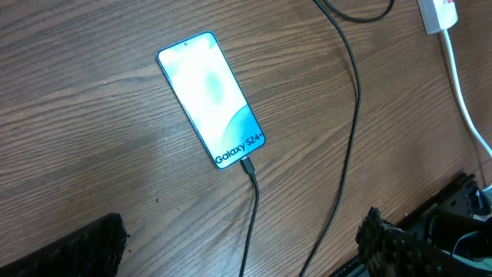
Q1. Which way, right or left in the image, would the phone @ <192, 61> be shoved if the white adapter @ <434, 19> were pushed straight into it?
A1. Left.

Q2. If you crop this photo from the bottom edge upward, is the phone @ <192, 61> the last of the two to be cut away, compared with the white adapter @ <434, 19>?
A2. No.

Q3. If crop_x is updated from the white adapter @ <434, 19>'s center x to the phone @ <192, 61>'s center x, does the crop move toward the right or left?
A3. Left.

